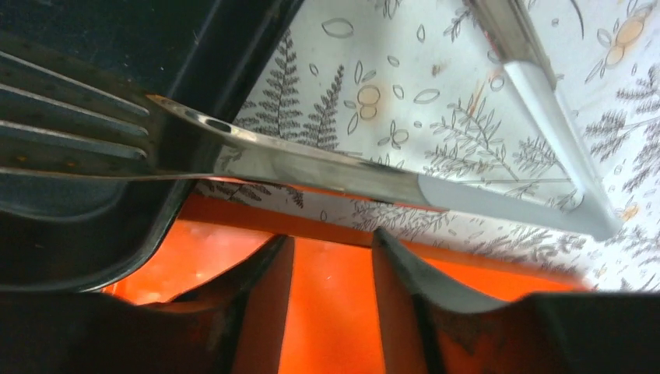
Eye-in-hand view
The surface at 563,67 and the surface at 538,191: which one is nearer to the camera? Answer: Between the surface at 563,67 and the surface at 538,191, the one closer to the camera is the surface at 563,67.
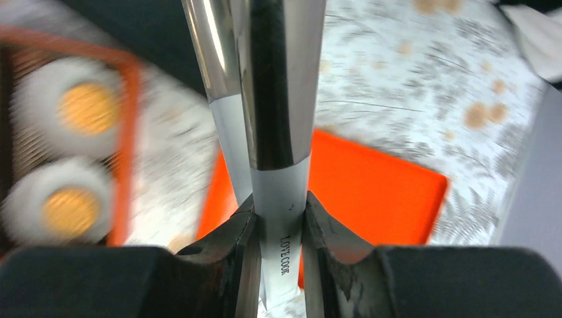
The surface at 395,113 and the surface at 239,212: which one is nearer to the camera? Answer: Between the surface at 395,113 and the surface at 239,212, the one closer to the camera is the surface at 239,212.
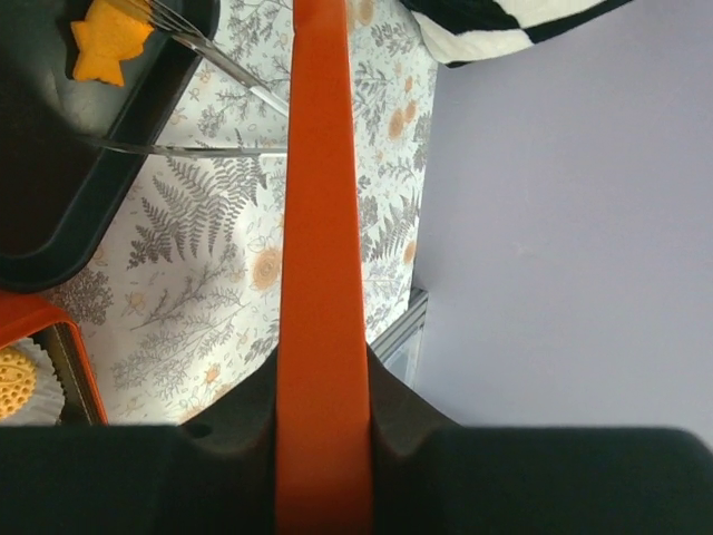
The surface at 159,258 and the surface at 329,216: which one is nearer to the camera? Answer: Between the surface at 159,258 and the surface at 329,216, the one closer to the camera is the surface at 329,216.
